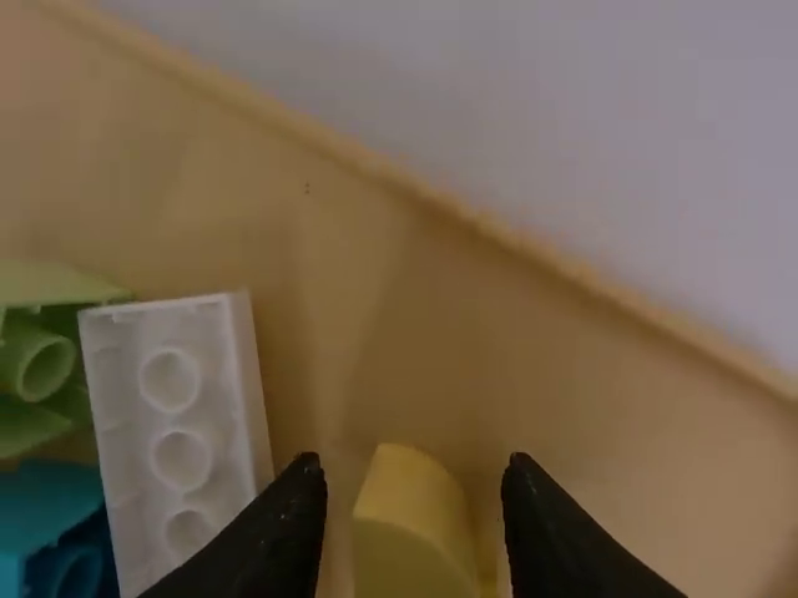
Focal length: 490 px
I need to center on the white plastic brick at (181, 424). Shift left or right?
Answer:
left
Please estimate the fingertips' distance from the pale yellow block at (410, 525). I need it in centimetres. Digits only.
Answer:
2.0
